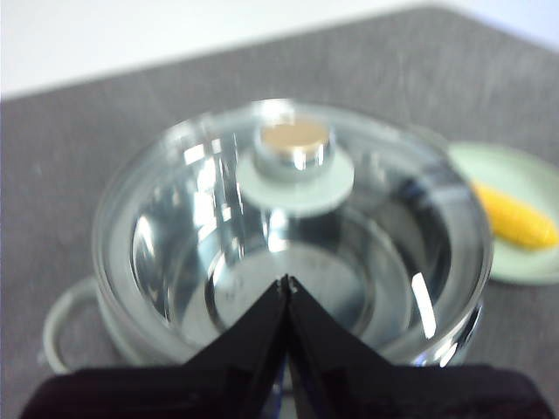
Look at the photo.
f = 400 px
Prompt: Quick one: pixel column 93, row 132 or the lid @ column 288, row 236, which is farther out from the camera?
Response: pixel column 93, row 132

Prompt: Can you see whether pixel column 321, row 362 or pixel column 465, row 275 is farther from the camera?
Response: pixel column 465, row 275

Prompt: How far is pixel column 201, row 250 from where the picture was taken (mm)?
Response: about 329 millimetres

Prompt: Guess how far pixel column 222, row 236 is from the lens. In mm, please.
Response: about 341 millimetres

